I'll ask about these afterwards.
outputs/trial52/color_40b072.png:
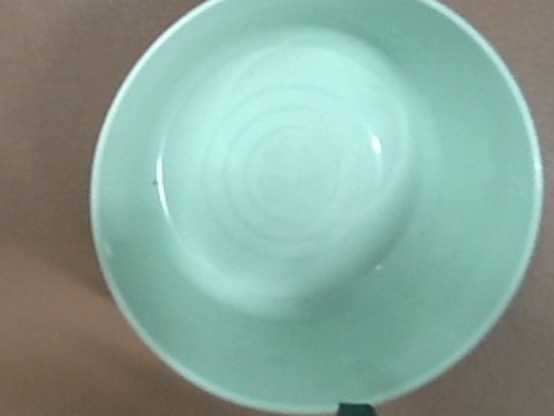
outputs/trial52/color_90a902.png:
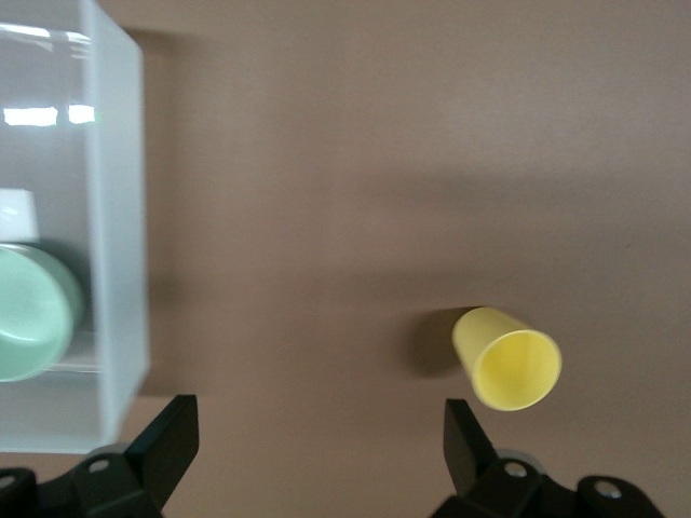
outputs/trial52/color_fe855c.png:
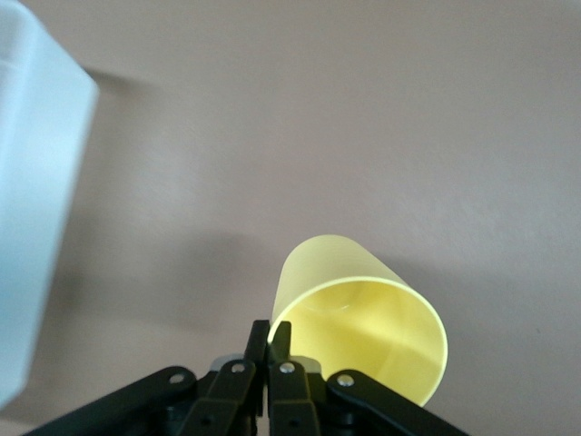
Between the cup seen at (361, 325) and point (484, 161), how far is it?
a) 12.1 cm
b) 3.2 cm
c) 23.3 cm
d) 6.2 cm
c
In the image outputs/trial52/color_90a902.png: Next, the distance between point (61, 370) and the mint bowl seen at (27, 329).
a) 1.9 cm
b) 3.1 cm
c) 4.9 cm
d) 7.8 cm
c
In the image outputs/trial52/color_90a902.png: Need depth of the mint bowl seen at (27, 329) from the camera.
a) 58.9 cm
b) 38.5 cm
b
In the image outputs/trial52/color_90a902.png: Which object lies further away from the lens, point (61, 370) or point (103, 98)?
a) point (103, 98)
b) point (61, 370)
b
